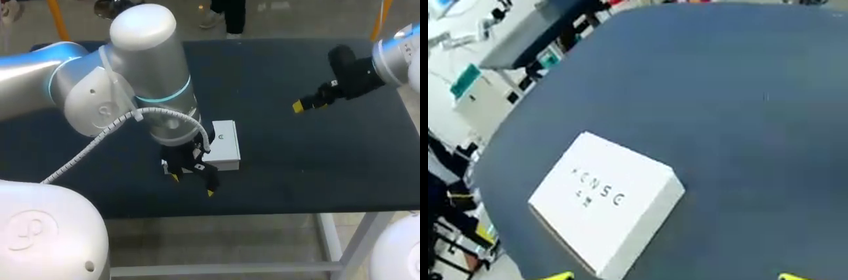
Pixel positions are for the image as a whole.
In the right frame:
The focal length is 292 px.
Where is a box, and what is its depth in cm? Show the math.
Pixel: (606, 199)
Opposite edges: (568, 248), (639, 153)
Span in the image = sqrt((639 - 568)^2 + (248 - 153)^2) = 119 px
Physical span: about 15.2 cm
Distance = focal length * physical span / span in the image = 292 * 15.2 / 119 = 37.3 cm
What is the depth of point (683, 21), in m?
0.64
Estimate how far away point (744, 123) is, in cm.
38.3
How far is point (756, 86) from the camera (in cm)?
41.3
